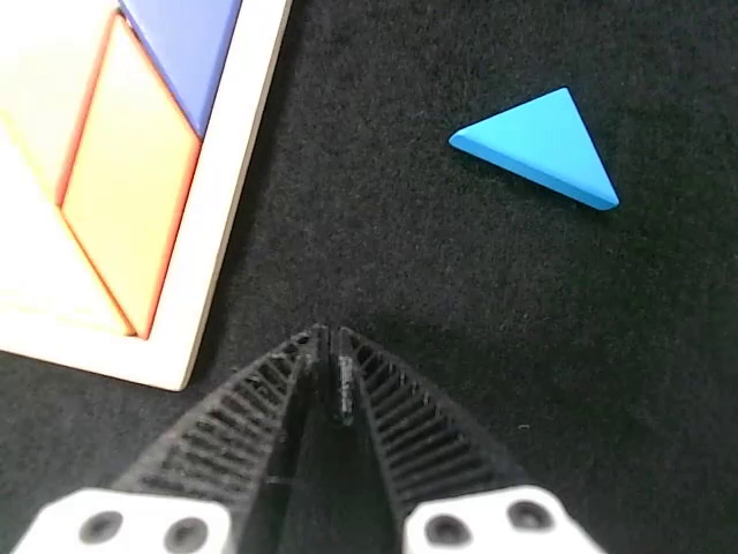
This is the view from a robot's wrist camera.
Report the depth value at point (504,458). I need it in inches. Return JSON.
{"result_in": 3.5}
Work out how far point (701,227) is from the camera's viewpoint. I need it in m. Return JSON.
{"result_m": 0.146}
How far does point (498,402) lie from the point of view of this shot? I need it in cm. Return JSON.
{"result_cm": 13.7}
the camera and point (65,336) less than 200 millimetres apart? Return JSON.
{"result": true}
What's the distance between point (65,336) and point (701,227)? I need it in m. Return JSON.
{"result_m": 0.168}
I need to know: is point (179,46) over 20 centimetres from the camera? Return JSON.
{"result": false}
